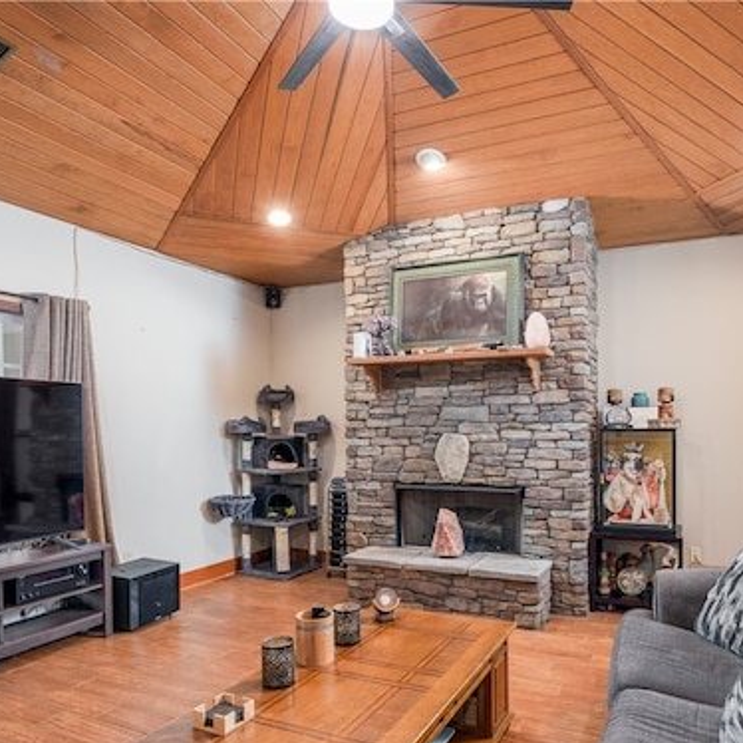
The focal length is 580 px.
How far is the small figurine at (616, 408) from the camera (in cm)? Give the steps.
Edges: (616, 388), (616, 428)
Real size ≈ 28.6 cm
Size in the image = 428 − 388 = 40 px
Distance from the camera = focal length × real size ÷ size in the image = 580 × 28.6 ÷ 40 = 414.7 cm
